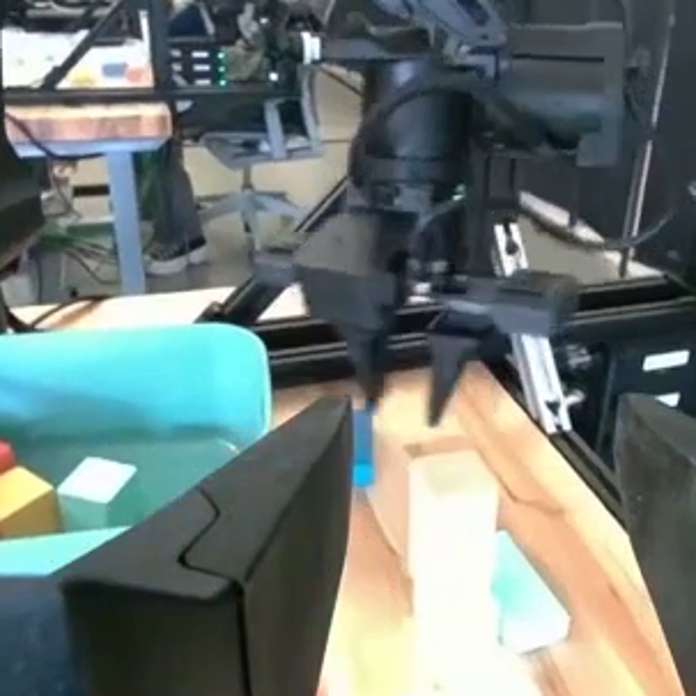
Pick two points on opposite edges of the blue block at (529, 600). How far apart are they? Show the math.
Real span ~ 4.9 cm
Endpoints: (520, 548), (538, 648)
Span in the image = sqrt((538 - 520)**2 + (648 - 548)**2) = 102 px
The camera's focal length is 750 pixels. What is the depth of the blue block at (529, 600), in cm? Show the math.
Depth = focal length * real span / span in the image = 750 * 4.9 / 102 = 36.0 cm
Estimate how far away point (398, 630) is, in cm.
35.2
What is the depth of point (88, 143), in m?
1.391
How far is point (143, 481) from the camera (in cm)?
43.1
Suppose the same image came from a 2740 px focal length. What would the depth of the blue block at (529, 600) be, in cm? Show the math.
Depth = focal length * real span / span in the image = 2740 * 4.9 / 102 = 131.6 cm
